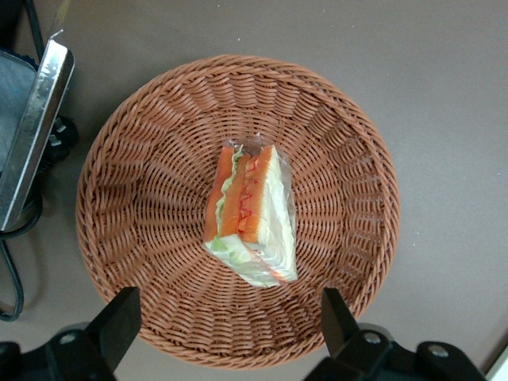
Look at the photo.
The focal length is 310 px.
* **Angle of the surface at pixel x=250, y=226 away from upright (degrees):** 32
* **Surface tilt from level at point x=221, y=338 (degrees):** 55
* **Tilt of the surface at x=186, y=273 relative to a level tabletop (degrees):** 4
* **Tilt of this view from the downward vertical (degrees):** 10
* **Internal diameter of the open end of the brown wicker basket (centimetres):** 27
